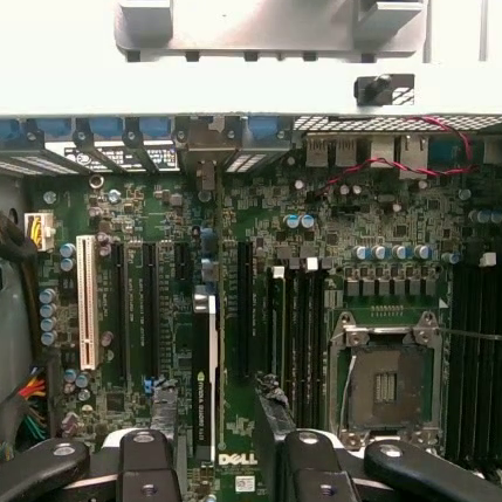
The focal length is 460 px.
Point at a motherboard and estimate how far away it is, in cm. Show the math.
Location: (294, 279)
Edges: (60, 361), (456, 310)
Size in pixels = sqrt((456 - 60)^2 + (361 - 310)^2) = 399 px
Physical size: about 26.7 cm
Depth = focal length * physical size / size in pixels = 460 * 26.7 / 399 = 30.8 cm
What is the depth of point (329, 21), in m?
0.305
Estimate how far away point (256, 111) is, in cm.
14.8
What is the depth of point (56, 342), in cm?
30.5
